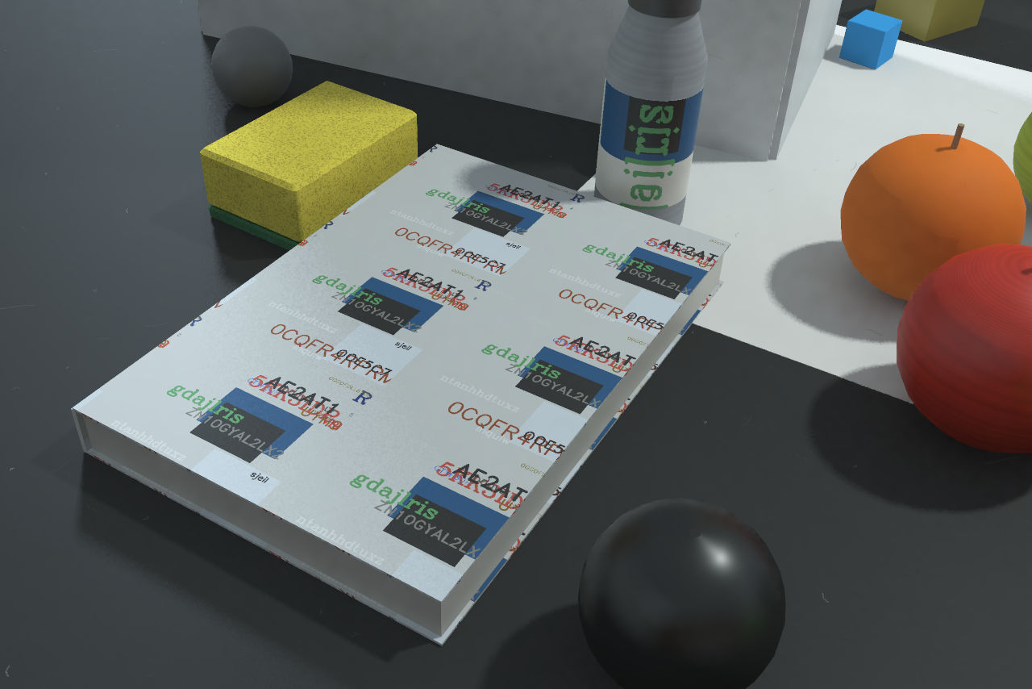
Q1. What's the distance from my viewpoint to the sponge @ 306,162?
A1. roughly 18.3 in

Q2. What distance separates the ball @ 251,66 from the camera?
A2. roughly 21.6 in

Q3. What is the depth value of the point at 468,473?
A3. roughly 13.6 in

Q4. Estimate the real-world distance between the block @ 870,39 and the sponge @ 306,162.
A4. roughly 14.0 in

